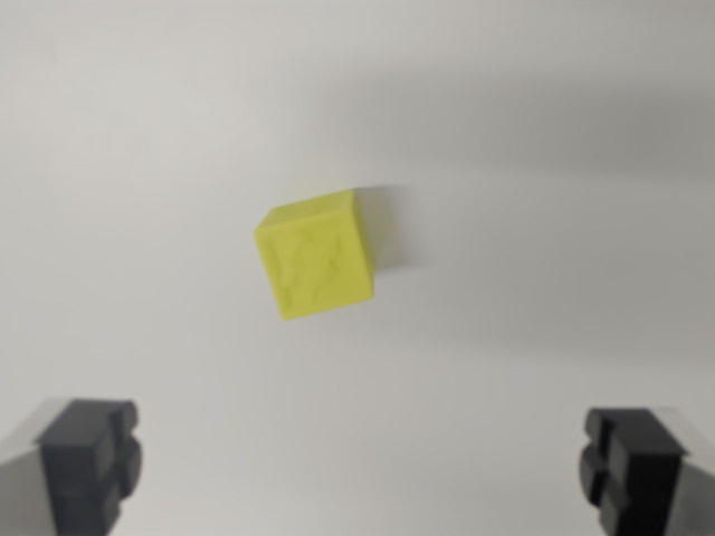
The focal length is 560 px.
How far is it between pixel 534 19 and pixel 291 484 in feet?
1.128

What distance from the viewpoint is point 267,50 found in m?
0.326

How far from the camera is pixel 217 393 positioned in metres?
0.394

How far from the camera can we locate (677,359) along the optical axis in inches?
14.61

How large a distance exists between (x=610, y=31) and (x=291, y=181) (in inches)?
7.86

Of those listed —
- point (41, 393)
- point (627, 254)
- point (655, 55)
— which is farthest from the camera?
point (41, 393)

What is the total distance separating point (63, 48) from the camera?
0.333 meters

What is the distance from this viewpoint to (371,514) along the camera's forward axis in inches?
16.47

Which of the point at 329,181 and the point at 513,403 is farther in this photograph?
the point at 513,403

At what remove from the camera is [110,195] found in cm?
35.7

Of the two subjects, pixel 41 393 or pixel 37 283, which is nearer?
pixel 37 283

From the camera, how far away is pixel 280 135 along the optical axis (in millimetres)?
340

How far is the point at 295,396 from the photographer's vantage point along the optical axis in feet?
1.286

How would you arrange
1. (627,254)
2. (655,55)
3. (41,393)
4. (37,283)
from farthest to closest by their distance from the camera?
(41,393) → (37,283) → (627,254) → (655,55)

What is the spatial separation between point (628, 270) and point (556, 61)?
135mm

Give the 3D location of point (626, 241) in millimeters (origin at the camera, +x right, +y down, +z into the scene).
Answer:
(160, -17, 349)

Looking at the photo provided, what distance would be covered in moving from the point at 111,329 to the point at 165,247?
7.3 centimetres

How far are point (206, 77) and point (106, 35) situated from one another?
0.061 metres

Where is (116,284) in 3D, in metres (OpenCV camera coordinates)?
(-0.164, 0.010, 0.374)

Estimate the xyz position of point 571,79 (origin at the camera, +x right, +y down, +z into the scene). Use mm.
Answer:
(116, -108, 323)

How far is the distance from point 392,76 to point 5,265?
27.8 cm

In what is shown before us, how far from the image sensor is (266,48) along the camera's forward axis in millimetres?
326

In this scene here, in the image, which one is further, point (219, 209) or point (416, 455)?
point (416, 455)
